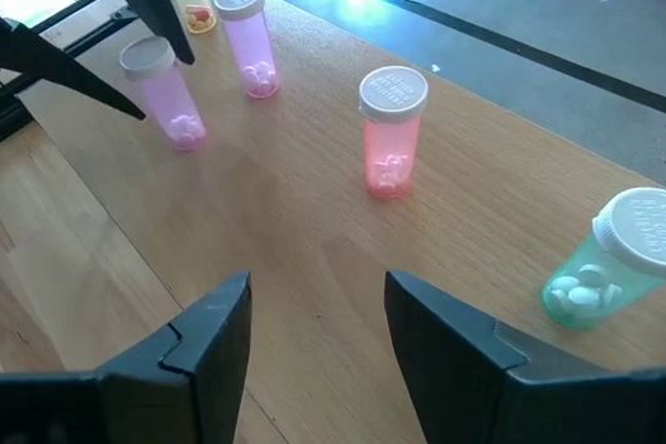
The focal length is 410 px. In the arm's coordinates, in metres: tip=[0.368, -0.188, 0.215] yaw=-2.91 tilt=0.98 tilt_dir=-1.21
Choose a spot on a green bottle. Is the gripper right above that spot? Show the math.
Green bottle: at (615, 261)
Spot straight below the gripper: (346, 363)
Offset right in the image: about 0.084 m
Offset up in the image: about 0.011 m
Image right, in the arm's axes = (cos(yaw), sin(yaw)) = (cos(-2.91), sin(-2.91)) = (-0.973, -0.230)
Image up, in the arm's axes = (-sin(yaw), cos(yaw)) = (0.230, -0.973)
Move = offset right * image right + offset up * image up = 0.084 * (-0.973, -0.230) + 0.011 * (0.230, -0.973) = (-0.079, -0.030) m
Goal = tip + move = (0.368, -0.188) + (-0.079, -0.030) = (0.289, -0.218) m
Distance to move = sqrt((-0.079)^2 + (-0.030)^2) = 0.085 m
Lined up (within 0.02 m)? 0.085 >= 0.02, so no
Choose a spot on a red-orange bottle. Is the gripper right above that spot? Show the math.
Red-orange bottle: at (391, 127)
Spot straight below the gripper: (346, 363)
Offset right in the image: about 0.027 m
Offset up in the image: about 0.076 m
Image right, in the arm's axes = (cos(yaw), sin(yaw)) = (cos(-2.91), sin(-2.91)) = (-0.973, -0.230)
Image up, in the arm's axes = (-sin(yaw), cos(yaw)) = (0.230, -0.973)
Move = offset right * image right + offset up * image up = 0.027 * (-0.973, -0.230) + 0.076 * (0.230, -0.973) = (-0.009, -0.080) m
Goal = tip + move = (0.368, -0.188) + (-0.009, -0.080) = (0.359, -0.268) m
Distance to move = sqrt((-0.009)^2 + (-0.080)^2) = 0.081 m
Lined up (within 0.02 m)? 0.081 >= 0.02, so no
